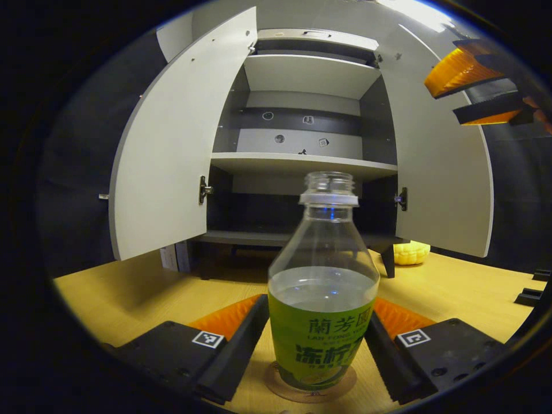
Need the closer of the spot at pixel (x=225, y=123) and the spot at pixel (x=174, y=289) to the camera.
Options: the spot at pixel (x=225, y=123) | the spot at pixel (x=174, y=289)
the spot at pixel (x=174, y=289)
Which is closer to where the photo was taken from, the spot at pixel (x=370, y=268) or the spot at pixel (x=169, y=257)?
Options: the spot at pixel (x=169, y=257) | the spot at pixel (x=370, y=268)
the spot at pixel (x=370, y=268)
Distance of the spot at pixel (x=225, y=123) relative to the spot at pixel (x=169, y=257)?
Options: 39.9 in | 85.9 in | 18.5 in | 8.6 in
18.5 in
The spot at pixel (x=425, y=116) or the spot at pixel (x=359, y=114): which one is farther away from the camera?
Options: the spot at pixel (x=425, y=116) | the spot at pixel (x=359, y=114)
the spot at pixel (x=359, y=114)
How far into the scene is the spot at pixel (x=202, y=114), counting from the camera?
Options: 12.5 in | 20.8 in | 34.8 in
12.5 in
Not the pixel distance, the real one: how far is the spot at pixel (x=370, y=268) from the spot at pixel (x=174, y=289)?
Options: 8.1 in | 11.8 in | 17.3 in
17.3 in
